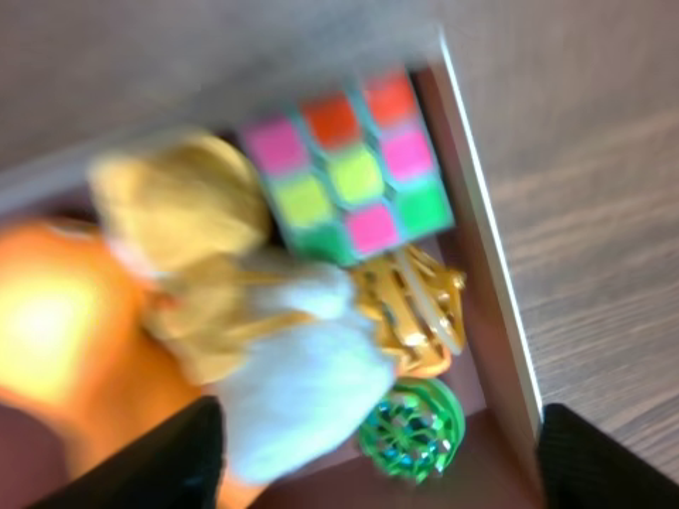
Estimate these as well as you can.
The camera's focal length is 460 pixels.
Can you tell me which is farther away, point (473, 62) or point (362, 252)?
Point (473, 62)
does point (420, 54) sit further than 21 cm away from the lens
Nope
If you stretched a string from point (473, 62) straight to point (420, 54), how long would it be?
Approx. 9.8 cm
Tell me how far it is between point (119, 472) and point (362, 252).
Approx. 10.6 cm
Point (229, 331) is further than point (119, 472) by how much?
Approx. 9.7 cm
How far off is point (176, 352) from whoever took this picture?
Approx. 17.6 cm
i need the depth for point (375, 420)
Approx. 22.0 cm
